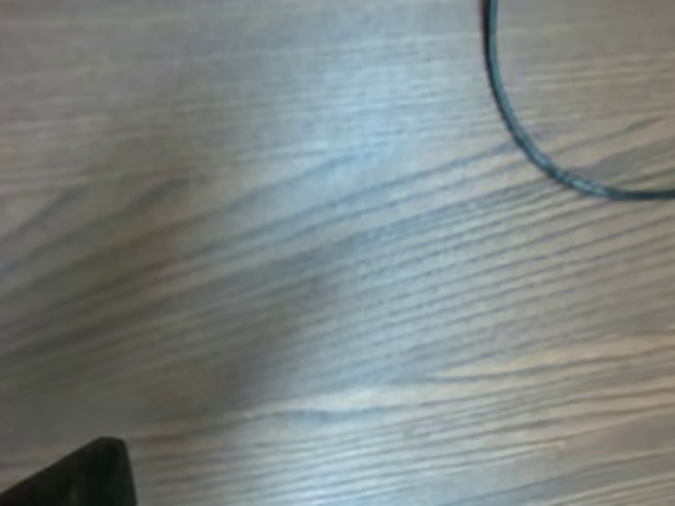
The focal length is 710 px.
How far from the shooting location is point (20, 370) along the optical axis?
0.355 meters

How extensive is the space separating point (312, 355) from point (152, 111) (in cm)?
14.4

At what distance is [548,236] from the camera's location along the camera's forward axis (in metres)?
0.374

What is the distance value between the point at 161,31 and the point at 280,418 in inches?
7.87

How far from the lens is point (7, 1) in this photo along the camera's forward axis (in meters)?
0.341

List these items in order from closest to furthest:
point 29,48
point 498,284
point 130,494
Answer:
point 130,494 → point 29,48 → point 498,284

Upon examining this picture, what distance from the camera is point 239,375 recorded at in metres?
0.365

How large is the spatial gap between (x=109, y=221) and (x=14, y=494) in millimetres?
285

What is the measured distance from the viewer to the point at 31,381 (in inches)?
14.02

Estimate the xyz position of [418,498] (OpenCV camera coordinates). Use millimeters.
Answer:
(45, 132, 379)

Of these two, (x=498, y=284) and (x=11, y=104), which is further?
(x=498, y=284)

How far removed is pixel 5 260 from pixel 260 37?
0.160 meters

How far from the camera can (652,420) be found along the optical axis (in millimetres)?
389

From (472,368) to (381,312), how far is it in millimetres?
59

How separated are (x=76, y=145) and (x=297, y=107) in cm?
10.5

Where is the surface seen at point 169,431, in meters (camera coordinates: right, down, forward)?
(-0.081, 0.088, 0.364)

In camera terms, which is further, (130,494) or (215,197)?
(215,197)

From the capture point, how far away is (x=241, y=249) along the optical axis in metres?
0.360

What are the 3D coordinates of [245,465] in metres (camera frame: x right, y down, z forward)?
(-0.045, 0.108, 0.369)

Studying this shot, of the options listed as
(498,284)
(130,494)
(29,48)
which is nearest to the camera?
(130,494)

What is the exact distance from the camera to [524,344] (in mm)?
378

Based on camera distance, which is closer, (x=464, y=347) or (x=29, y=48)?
(x=29, y=48)

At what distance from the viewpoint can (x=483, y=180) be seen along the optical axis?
0.368m
